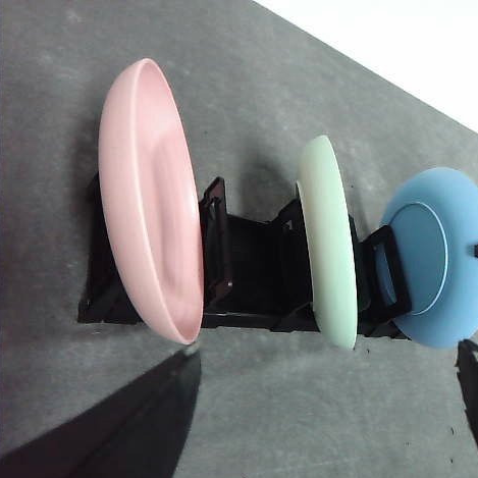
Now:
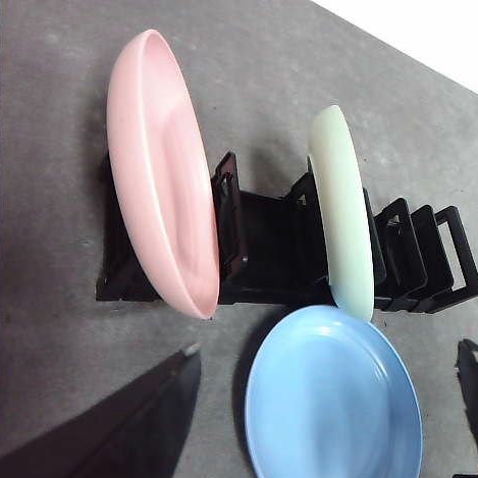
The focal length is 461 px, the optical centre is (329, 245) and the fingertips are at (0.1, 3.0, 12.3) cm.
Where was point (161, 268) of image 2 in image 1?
[144, 290]
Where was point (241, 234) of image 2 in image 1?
[226, 259]
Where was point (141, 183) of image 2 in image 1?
[129, 207]
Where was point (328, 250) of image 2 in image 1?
[313, 276]
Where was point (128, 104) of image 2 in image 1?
[121, 131]
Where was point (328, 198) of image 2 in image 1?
[314, 225]
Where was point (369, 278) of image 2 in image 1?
[353, 305]
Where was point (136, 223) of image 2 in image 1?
[122, 248]
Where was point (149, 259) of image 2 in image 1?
[132, 280]
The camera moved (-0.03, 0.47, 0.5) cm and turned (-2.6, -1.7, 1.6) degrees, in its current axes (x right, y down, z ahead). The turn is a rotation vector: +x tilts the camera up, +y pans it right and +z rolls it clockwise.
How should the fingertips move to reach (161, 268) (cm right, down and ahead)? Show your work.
Same point in image 1: (144, 290)
Lens distortion: small
With the camera's turn undone = (144, 290) rotated by (2.6, 1.7, -1.6) degrees = (161, 273)
Disparity in y = 273 - 268 = 5 px, too small to triangulate
Depth ~ 26.2 cm
Right of the camera = (x - centre x) * depth / focal length = (161 - 329) * 26.2 / 461 = -9.5 cm
Down from the camera = (y - centre y) * depth / focal length = (268 - 245) * 26.2 / 461 = 1.3 cm
Offset = (right, down, depth) - fingertips = (-9.5, 1.3, 26.2) - (0.1, 3.0, 12.3) = (-9.6, -1.7, 13.9) cm
If I closed now, would that point be between the fingertips? no
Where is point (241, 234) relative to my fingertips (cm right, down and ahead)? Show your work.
Same point in image 1: (226, 259)
Lens distortion: small
With the camera's turn undone = (226, 259) rotated by (2.6, 1.7, -1.6) degrees = (240, 241)
Disparity in y = 241 - 234 = 7 px, too small to triangulate
Depth ~ 36.5 cm
Right of the camera = (x - centre x) * depth / focal length = (241 - 329) * 36.5 / 461 = -7.0 cm
Down from the camera = (y - centre y) * depth / focal length = (234 - 245) * 36.5 / 461 = -0.9 cm
Offset = (right, down, depth) - fingertips = (-7.0, -0.9, 36.5) - (0.1, 3.0, 12.3) = (-7.1, -3.9, 24.2) cm
If I closed now, would that point be between the fingertips? no
